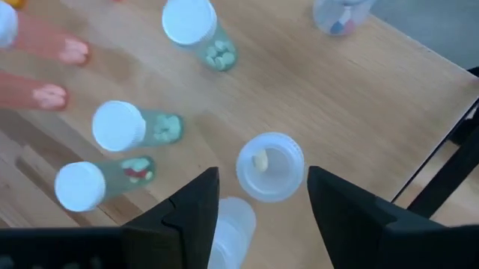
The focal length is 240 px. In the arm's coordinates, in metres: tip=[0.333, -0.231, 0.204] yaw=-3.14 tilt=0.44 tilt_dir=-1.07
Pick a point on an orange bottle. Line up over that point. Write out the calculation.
Orange bottle: pixel (28, 36)
Spot straight below the gripper: (279, 163)
Error right in the picture ≈ -0.150 m
Error up in the picture ≈ 0.080 m
Picture right, in the arm's axes = (cos(yaw), sin(yaw)) = (cos(-3.14), sin(-3.14)) = (-1.000, -0.002)
Picture up, in the arm's axes = (-sin(yaw), cos(yaw)) = (0.002, -1.000)
Move = error right * picture right + error up * picture up = -0.150 * (-1.000, -0.002) + 0.080 * (0.002, -1.000) = (0.150, -0.080) m
New position = tip + move = (0.333, -0.231) + (0.150, -0.080) = (0.483, -0.311) m
Distance to move = sqrt(0.150^2 + (-0.080)^2) = 0.170 m
Lined up before the move (within 0.02 m)? 0.170 >= 0.02, so no
